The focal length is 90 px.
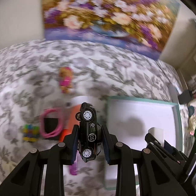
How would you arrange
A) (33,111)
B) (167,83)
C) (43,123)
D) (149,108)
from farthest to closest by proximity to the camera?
(167,83) > (149,108) > (33,111) > (43,123)

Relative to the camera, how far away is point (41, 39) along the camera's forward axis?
1.202 ft

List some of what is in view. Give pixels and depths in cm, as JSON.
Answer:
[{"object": "black toy car", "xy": [88, 131], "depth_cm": 10.0}]

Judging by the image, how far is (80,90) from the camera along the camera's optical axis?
10.13 inches

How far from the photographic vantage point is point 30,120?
19.7 cm

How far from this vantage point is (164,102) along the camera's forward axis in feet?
0.838

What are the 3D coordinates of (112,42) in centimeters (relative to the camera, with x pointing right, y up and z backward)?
(7.3, 25.7, -36.8)

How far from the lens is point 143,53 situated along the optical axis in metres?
0.385

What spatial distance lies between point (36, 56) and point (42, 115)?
0.288m

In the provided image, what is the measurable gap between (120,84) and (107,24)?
0.267 metres

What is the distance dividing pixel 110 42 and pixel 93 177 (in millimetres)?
496

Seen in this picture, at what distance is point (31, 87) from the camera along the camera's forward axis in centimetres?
23.9

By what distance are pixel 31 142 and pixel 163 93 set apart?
47.2 centimetres

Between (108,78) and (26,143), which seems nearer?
(26,143)

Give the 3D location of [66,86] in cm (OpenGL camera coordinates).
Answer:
(-8.2, 2.9, -22.9)

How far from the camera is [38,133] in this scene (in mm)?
186

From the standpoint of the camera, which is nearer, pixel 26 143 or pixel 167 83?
pixel 26 143

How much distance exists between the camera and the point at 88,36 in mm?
352
